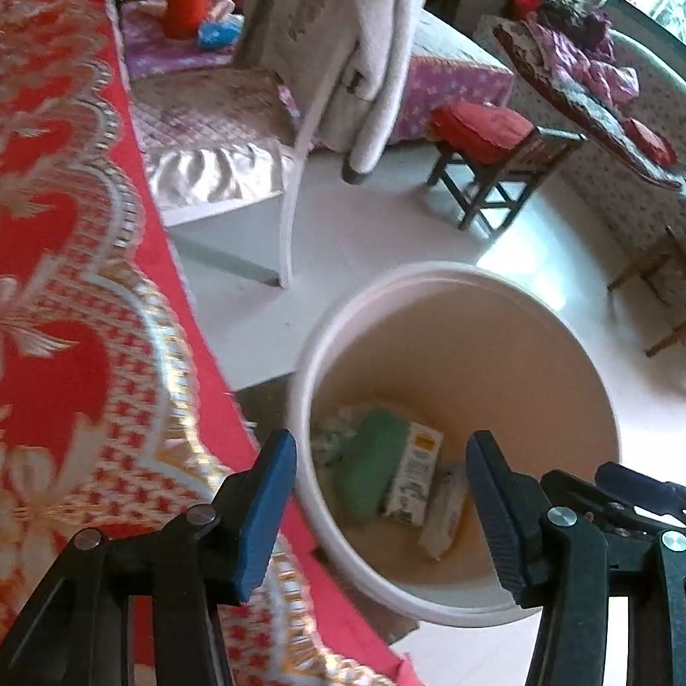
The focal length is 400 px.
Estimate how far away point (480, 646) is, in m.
0.780
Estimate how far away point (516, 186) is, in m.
1.449
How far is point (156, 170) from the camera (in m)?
0.573
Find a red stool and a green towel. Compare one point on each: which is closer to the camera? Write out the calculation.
Red stool: pixel (492, 139), depth ≈ 112.0 cm
Green towel: pixel (372, 454), depth ≈ 44.7 cm
Comparison: 44.7 < 112.0
Closer: green towel
